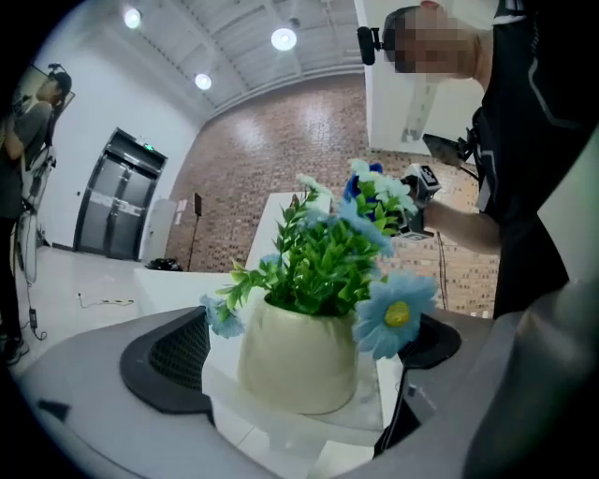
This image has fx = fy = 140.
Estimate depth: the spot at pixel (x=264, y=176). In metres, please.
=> 2.19
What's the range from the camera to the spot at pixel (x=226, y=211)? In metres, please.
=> 2.31
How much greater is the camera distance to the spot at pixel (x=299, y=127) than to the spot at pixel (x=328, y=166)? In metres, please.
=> 0.35
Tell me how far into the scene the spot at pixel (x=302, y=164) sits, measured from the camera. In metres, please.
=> 2.01
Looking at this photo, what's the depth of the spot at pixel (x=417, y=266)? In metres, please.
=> 1.28
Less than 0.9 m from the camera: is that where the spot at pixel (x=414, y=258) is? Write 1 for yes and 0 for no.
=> 0
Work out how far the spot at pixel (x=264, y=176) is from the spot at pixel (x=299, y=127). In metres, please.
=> 1.16
